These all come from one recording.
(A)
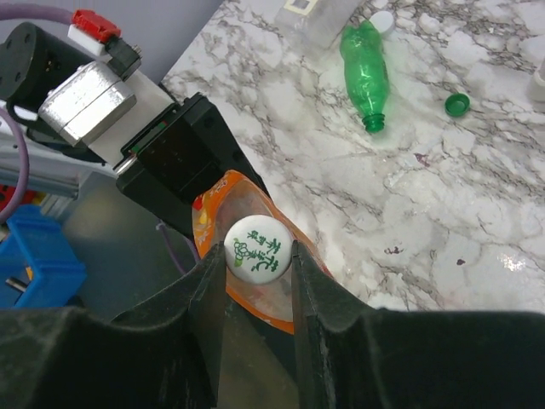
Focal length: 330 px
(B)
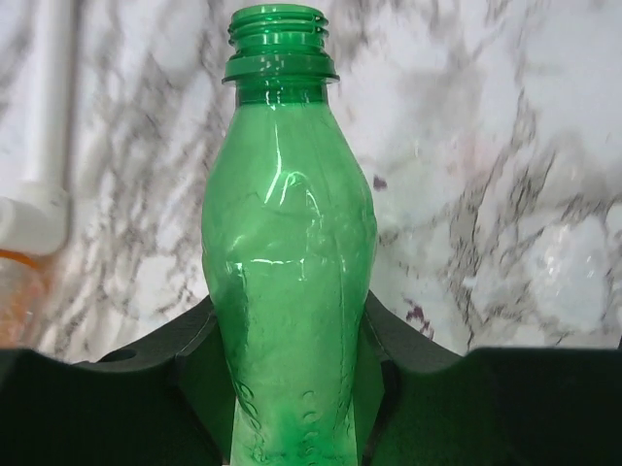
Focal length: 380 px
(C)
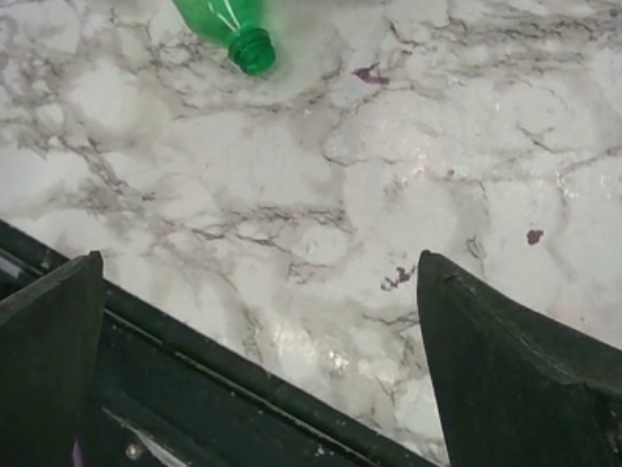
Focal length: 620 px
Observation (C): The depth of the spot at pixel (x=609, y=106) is thirty-three centimetres.
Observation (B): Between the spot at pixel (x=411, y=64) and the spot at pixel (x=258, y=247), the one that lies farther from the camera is the spot at pixel (x=411, y=64).
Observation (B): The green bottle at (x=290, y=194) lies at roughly nine centimetres from the camera.
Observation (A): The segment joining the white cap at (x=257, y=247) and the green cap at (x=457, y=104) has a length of forty-three centimetres.
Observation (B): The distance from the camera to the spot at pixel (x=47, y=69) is thirty centimetres.
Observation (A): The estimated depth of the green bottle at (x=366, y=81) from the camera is forty-six centimetres.
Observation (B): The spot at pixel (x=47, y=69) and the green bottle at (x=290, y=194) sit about thirty-one centimetres from each other.
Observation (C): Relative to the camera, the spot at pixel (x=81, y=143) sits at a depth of fifty-four centimetres.
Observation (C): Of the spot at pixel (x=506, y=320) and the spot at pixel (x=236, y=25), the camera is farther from the spot at pixel (x=236, y=25).
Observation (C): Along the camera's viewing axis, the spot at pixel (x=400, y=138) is thirty-nine centimetres out.
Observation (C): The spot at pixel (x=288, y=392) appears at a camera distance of forty-one centimetres.
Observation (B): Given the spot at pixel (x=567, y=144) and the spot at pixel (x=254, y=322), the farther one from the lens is the spot at pixel (x=567, y=144).
